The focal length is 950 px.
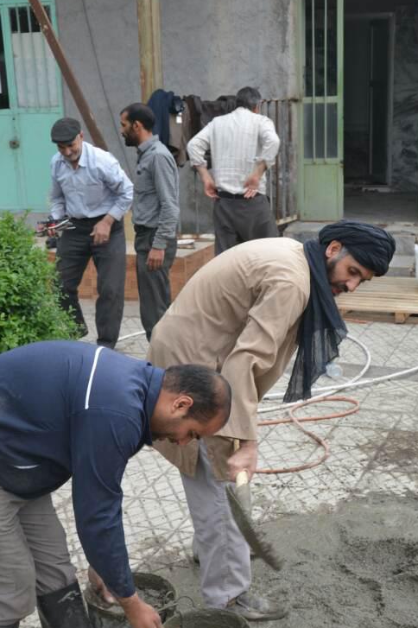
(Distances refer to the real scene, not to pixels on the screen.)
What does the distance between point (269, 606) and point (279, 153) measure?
317 inches

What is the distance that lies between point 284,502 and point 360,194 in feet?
32.8

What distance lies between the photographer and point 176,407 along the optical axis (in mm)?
2701

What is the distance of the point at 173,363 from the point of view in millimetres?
3753

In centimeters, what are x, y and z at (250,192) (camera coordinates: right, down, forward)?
(35, -104, 832)

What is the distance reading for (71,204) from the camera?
7.42 metres

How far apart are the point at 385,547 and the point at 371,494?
721mm

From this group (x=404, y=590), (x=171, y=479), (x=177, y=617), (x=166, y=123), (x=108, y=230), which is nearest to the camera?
(x=177, y=617)

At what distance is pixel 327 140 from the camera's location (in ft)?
37.4

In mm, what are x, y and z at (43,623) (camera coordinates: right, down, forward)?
(-600, 1117, 3356)

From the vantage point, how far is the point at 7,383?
286cm

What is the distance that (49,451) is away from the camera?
2856 millimetres

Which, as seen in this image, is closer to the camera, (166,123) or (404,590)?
(404,590)

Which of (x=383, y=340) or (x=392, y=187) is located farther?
(x=392, y=187)

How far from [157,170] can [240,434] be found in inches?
160

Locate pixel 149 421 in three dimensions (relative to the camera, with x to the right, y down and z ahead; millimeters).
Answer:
(-171, 312, 2726)

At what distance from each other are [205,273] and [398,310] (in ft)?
17.4

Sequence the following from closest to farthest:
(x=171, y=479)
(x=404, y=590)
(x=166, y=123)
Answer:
1. (x=404, y=590)
2. (x=171, y=479)
3. (x=166, y=123)

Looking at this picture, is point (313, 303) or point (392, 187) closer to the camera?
point (313, 303)

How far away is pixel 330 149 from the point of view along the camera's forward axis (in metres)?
11.4

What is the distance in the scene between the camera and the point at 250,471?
3.58 m

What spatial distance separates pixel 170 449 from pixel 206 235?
7.83m

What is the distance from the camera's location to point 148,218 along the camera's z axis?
7.41 metres
